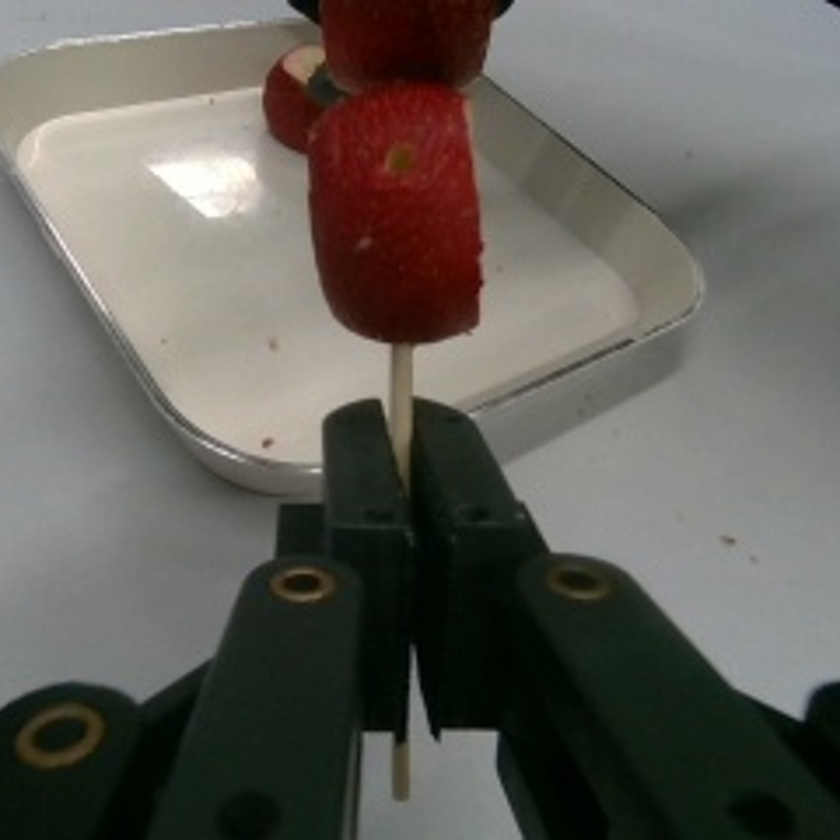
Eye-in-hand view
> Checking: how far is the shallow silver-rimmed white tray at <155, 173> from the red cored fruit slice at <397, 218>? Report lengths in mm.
The straight-line distance between the shallow silver-rimmed white tray at <155, 173> and the red cored fruit slice at <397, 218> is 147 mm.
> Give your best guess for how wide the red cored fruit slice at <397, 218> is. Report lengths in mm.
The real-world width of the red cored fruit slice at <397, 218> is close to 17 mm.
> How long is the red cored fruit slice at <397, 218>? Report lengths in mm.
In the real world, the longest dimension of the red cored fruit slice at <397, 218> is about 25 mm.
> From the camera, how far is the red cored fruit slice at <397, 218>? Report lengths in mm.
As far as I can tell, the red cored fruit slice at <397, 218> is 72 mm from the camera.
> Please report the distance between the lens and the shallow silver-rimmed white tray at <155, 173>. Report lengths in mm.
From the viewpoint of this photo, the shallow silver-rimmed white tray at <155, 173> is 202 mm away.
